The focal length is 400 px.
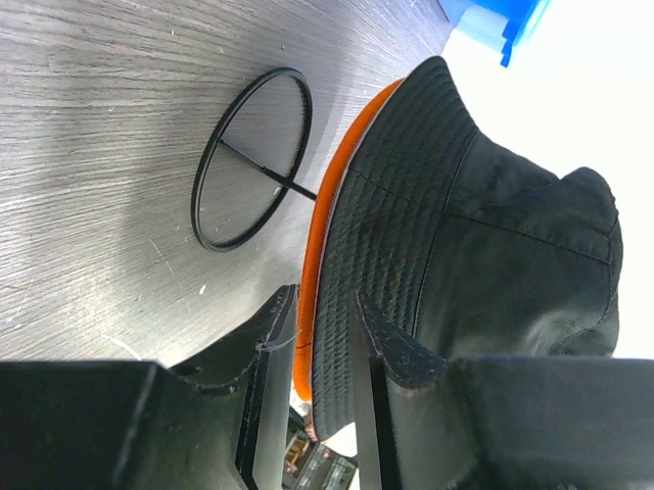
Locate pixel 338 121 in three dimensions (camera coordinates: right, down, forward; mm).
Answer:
(12, -129, 412)

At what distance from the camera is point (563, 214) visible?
0.211 meters

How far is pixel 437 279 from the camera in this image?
0.211 metres

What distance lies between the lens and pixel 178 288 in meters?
0.282

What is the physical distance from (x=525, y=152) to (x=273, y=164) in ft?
2.101

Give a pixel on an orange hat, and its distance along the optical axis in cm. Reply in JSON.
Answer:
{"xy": [310, 296], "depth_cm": 20.5}

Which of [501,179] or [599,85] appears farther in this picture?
[599,85]

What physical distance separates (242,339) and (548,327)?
17.8 cm

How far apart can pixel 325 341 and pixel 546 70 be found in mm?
755

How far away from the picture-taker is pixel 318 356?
0.690 ft

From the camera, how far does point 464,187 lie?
0.216 meters

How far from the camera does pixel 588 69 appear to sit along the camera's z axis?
0.706 metres

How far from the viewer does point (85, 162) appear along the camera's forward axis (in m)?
0.160

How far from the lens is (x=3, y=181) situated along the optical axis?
135 mm

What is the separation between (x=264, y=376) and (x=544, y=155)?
0.843 metres

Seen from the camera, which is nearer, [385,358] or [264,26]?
[385,358]

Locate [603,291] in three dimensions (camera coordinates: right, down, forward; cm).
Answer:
(14.3, 2.3, 20.4)
